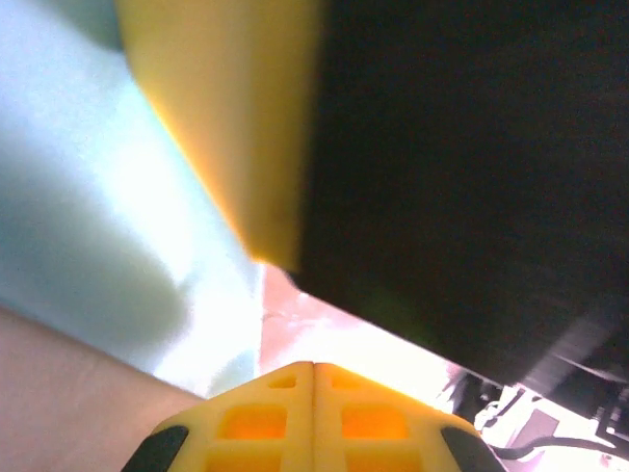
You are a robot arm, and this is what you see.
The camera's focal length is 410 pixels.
Give me the depth of the surface at <226, 316>.
3.5 in
How far is the surface at <38, 462> from me, looking through this camera?
2.6 in
From the camera, how far is the surface at <302, 335>?
4.4 in
Checking: how far is the surface at <200, 427> from the surface at <38, 462>?
1.1 in
6 in: is the surface at <56, 374> farther than that from the camera? Reply YES or NO.
NO
